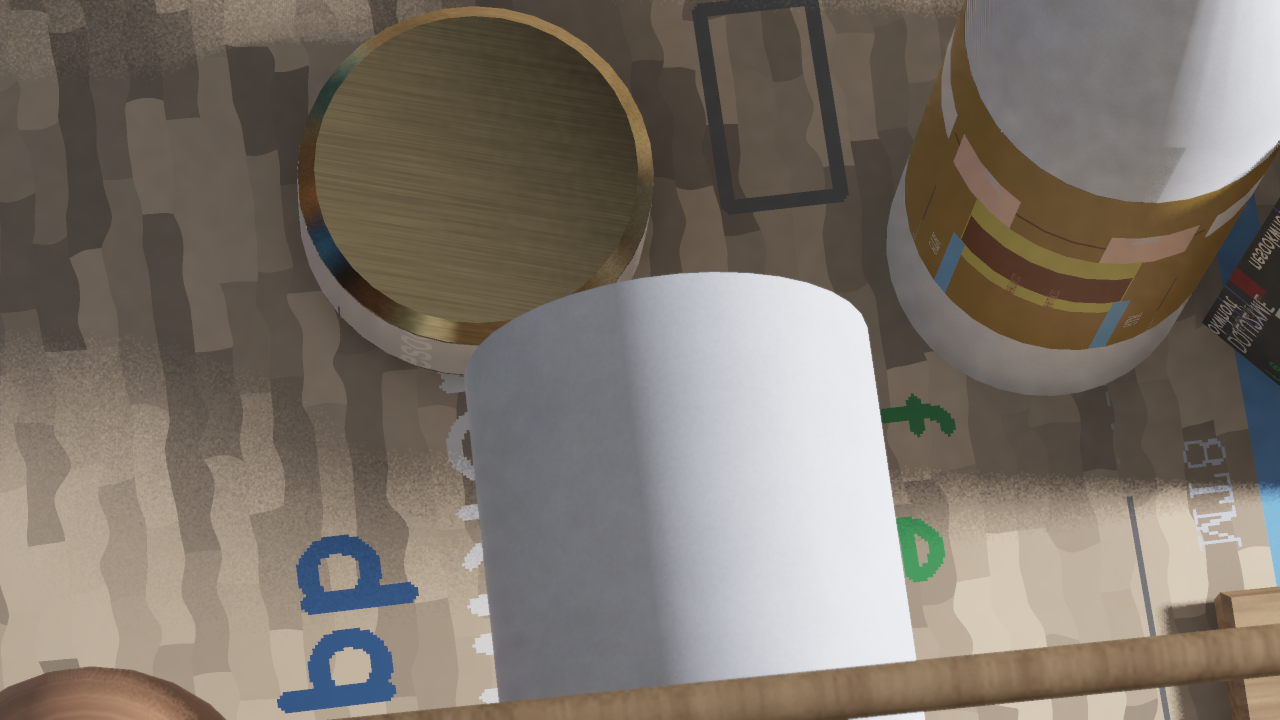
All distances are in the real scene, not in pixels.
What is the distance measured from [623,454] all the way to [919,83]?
0.365 meters

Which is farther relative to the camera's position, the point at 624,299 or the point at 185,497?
the point at 185,497

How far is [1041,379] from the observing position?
1.070 m

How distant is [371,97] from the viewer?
3.472 feet

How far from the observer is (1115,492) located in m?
1.078

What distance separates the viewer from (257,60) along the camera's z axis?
3.597 ft

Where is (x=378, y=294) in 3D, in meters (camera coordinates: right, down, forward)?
(-0.062, -0.015, 1.045)

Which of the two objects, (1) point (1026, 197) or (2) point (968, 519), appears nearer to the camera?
(1) point (1026, 197)

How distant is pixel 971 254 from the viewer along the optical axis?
3.322ft

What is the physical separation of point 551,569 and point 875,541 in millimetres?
57

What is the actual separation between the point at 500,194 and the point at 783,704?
357 mm

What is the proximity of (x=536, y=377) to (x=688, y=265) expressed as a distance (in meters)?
0.319

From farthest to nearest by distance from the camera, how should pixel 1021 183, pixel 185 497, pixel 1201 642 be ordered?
pixel 185 497
pixel 1021 183
pixel 1201 642

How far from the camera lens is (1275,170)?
1.104 m

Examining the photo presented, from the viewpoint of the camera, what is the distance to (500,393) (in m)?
0.778

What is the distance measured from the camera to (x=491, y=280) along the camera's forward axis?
3.436ft

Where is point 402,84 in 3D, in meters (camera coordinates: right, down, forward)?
(-0.057, -0.066, 1.060)

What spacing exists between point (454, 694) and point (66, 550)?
99 millimetres

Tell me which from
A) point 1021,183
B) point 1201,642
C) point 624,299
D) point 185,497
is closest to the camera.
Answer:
point 1201,642

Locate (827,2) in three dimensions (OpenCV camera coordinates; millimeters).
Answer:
(47, -89, 1109)

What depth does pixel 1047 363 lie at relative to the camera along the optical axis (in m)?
1.057

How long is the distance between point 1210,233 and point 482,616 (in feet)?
0.665

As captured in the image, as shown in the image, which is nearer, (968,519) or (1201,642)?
(1201,642)
